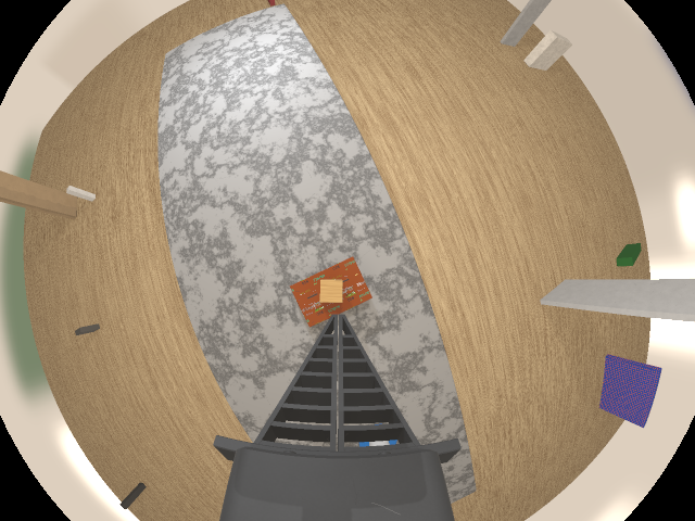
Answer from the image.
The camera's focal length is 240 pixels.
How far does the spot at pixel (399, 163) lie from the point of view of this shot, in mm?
It's roughly 1270 mm from the lens.
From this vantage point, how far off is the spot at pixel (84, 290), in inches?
I'd estimate 43.8 in.
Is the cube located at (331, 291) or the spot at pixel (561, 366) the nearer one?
The nearer one is the cube located at (331, 291).
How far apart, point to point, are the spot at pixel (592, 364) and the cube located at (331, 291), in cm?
I'd say 283.3 cm.
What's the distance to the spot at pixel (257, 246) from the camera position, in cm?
46.1 cm or so.
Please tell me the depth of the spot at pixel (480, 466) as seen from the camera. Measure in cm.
Looks like 119.3 cm.
